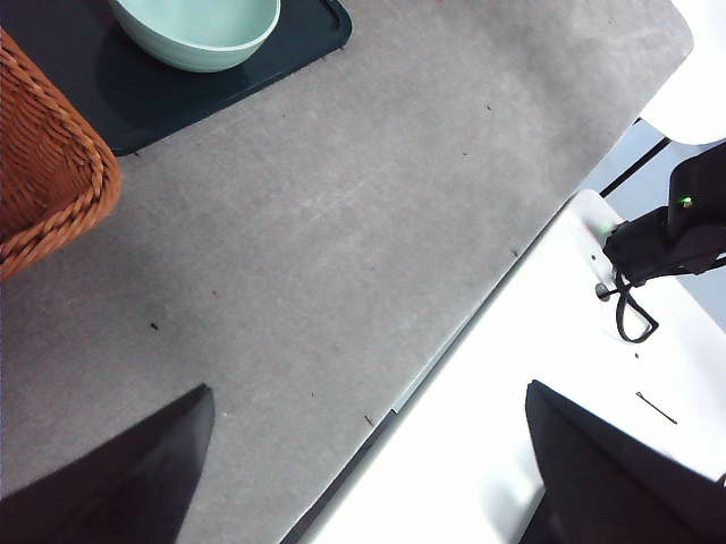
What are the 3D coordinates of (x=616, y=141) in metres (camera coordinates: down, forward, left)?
(-0.157, 0.618, -0.292)

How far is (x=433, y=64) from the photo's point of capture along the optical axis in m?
0.521

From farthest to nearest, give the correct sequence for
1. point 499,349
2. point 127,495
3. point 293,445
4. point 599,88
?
point 599,88
point 499,349
point 293,445
point 127,495

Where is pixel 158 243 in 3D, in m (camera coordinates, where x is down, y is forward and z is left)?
(-0.020, 0.345, 0.142)

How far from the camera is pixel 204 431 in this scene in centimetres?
11.6

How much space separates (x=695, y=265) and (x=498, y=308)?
18.1 centimetres

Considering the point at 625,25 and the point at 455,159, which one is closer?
the point at 455,159

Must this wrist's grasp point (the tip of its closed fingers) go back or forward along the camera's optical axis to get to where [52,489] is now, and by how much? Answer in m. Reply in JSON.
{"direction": "back", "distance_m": 0.045}

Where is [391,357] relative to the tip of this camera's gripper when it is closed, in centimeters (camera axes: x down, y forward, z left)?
(3.5, 27.0, -1.5)

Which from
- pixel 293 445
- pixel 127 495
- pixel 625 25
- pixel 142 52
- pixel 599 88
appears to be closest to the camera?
pixel 127 495

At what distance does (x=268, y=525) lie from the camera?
12.56 inches

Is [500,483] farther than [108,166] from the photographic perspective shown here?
Yes

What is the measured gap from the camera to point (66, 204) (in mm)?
276

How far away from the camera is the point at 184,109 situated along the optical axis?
0.380m

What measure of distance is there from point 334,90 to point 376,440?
0.296 m

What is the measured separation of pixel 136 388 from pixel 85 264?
8.3 cm

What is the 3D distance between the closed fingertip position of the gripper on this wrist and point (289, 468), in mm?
239

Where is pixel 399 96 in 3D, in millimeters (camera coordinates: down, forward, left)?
(-166, 486, -27)

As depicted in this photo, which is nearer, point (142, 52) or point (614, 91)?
point (142, 52)

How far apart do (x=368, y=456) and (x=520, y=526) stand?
136 millimetres

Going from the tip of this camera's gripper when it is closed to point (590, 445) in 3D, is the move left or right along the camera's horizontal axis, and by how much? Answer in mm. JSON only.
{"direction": "right", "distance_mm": 37}

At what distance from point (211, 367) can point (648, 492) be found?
298 millimetres

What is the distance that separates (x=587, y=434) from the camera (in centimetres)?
9.3

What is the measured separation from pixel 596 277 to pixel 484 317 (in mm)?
152

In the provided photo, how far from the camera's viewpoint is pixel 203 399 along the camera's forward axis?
11.5cm

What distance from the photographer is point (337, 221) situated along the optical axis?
16.20 inches

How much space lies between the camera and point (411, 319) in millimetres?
412
